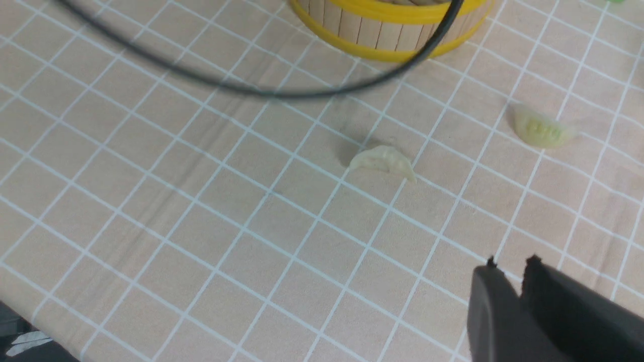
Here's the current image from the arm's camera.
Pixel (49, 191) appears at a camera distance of 0.387 metres.
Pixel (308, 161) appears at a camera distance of 0.409 metres.
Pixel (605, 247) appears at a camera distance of 0.394 metres.
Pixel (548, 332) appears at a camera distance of 0.093 metres.
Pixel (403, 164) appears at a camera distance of 0.391 metres.
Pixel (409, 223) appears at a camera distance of 0.393 metres.
